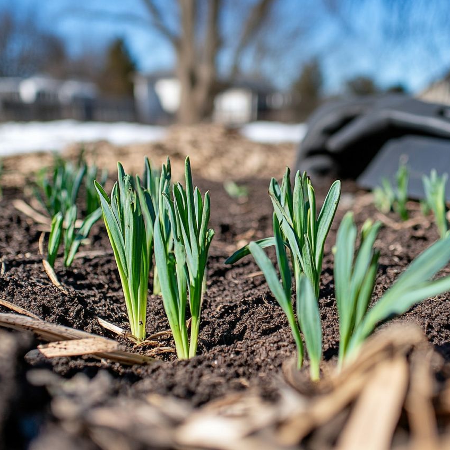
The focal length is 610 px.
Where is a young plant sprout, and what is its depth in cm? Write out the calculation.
Position in the image: (302, 254)
Opposite edges: (297, 172), (311, 378)
Size in pixels = √((311 - 297)² + (378 - 172)²) = 206 px
Physical size ≈ 9.8 cm
Distance from the camera = focal length × physical size / size in pixels = 610 × 9.8 / 206 = 29.0 cm
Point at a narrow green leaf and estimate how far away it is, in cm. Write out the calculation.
Position in the image: (310, 324)
Opposite edges: (302, 275), (317, 379)
Size in pixels = √((317 - 302)² + (379 - 275)²) = 105 px
Physical size ≈ 4.3 cm
Distance from the camera = focal length × physical size / size in pixels = 610 × 4.3 / 105 = 25.0 cm
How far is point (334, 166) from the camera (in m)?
0.729
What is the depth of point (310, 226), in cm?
29.9
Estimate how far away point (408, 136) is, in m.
0.693
